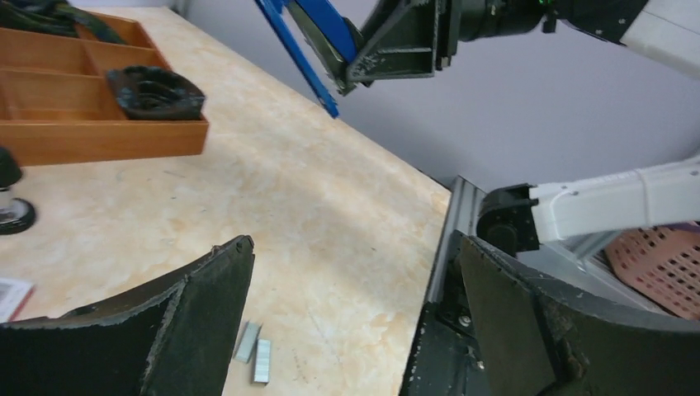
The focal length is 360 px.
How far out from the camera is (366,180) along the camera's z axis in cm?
59.2

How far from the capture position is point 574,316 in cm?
7.2

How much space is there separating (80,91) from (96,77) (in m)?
0.025

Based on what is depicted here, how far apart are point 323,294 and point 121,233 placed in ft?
0.670

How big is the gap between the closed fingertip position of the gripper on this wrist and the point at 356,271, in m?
0.291

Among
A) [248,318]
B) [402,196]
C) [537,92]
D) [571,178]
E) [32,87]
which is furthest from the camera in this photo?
[571,178]

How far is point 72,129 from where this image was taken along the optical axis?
0.335 m

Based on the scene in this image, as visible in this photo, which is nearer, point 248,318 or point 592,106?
point 248,318

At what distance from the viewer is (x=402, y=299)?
0.434m

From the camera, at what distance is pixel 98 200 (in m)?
0.343

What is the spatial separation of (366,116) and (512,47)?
0.308 meters

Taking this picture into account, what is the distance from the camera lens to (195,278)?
0.097 metres

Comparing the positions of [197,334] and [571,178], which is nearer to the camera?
[197,334]

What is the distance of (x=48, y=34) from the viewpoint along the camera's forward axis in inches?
16.23

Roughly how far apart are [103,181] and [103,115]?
9.9 cm

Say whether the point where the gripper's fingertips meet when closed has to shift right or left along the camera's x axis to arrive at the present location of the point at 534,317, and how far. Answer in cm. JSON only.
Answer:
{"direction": "right", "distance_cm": 4.4}

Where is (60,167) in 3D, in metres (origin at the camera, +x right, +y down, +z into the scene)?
(-0.293, -0.031, 0.350)

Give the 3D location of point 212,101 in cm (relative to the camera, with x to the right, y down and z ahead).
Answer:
(-22.4, -15.2, 55.6)

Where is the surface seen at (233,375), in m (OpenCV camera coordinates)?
(-0.099, 0.143, 0.285)

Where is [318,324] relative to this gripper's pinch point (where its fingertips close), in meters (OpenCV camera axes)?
(-0.038, 0.107, 0.206)

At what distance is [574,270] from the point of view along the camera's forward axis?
0.696 metres

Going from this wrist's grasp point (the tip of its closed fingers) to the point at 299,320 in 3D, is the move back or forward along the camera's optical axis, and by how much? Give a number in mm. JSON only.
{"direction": "forward", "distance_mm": 199}

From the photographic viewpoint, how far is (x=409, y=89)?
72.4 centimetres

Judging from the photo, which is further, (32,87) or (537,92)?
(537,92)

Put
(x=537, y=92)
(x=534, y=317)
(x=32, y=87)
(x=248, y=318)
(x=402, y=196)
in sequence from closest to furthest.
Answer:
(x=534, y=317) < (x=248, y=318) < (x=32, y=87) < (x=402, y=196) < (x=537, y=92)

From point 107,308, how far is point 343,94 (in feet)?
0.945

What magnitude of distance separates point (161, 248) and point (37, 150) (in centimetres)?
14.7
